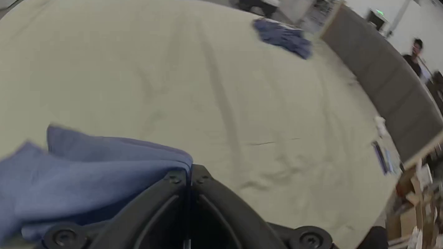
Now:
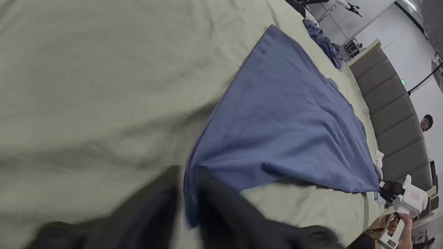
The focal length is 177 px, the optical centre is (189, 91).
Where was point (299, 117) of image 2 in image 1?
hidden
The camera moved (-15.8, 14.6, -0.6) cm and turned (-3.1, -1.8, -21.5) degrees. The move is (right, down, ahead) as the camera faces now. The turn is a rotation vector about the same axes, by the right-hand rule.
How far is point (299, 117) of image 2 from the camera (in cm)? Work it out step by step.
Match in image 1: hidden, so can't triangulate
Depth by eye ~ 23.4 cm
